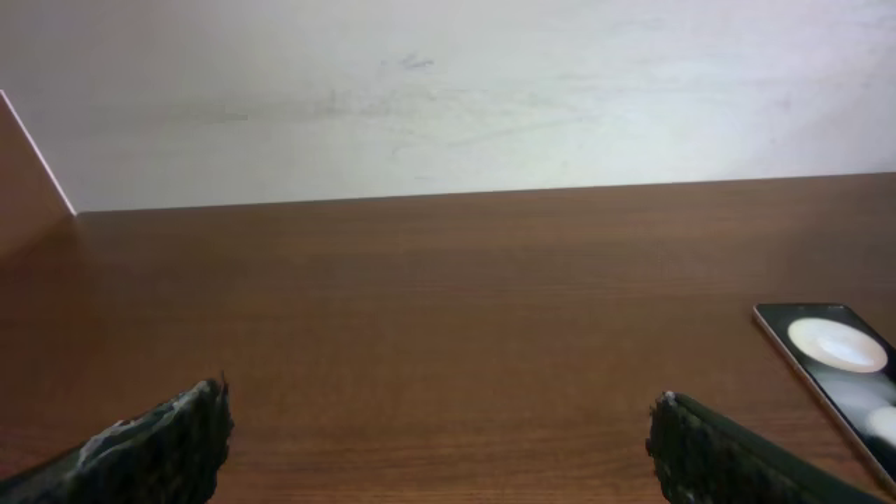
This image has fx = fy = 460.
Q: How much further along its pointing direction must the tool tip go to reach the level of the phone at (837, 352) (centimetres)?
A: 18.9 centimetres
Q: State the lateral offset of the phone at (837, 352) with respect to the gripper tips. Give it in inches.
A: 11.0 inches to the right
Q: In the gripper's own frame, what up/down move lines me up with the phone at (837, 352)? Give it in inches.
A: 5.3 inches down
